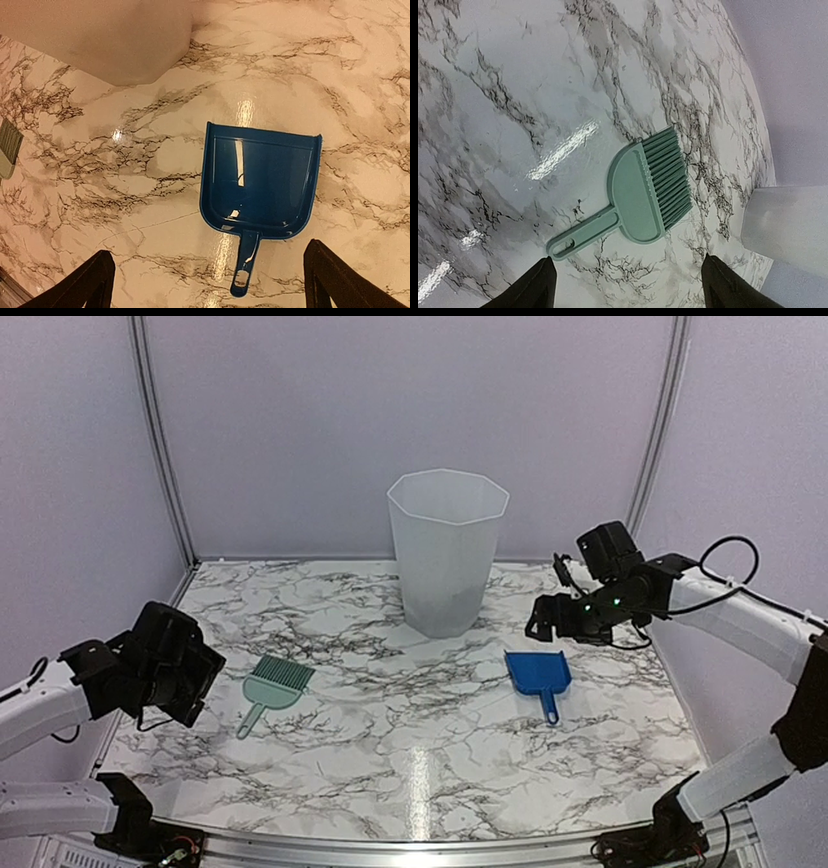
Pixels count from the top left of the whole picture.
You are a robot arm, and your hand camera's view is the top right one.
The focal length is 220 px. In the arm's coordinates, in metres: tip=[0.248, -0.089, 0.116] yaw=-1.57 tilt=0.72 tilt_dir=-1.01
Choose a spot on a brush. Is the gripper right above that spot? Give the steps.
Brush: pixel (645, 195)
Where the gripper would land: (555, 211)
Error right in the image: about 0.105 m
Error up in the image: about -0.002 m
Image right, in the arm's axes = (cos(yaw), sin(yaw)) = (cos(-1.57), sin(-1.57)) = (0.001, -1.000)
Image up, in the arm's axes = (-sin(yaw), cos(yaw)) = (1.000, 0.001)
Move = error right * image right + error up * image up = 0.105 * (0.001, -1.000) + (-0.002) * (1.000, 0.001) = (-0.002, -0.105) m
Goal = tip + move = (0.248, -0.089) + (-0.002, -0.105) = (0.246, -0.194) m
Distance to move = sqrt((-0.002)^2 + (-0.105)^2) = 0.105 m
Lined up (within 0.02 m)? 0.105 >= 0.02, so no
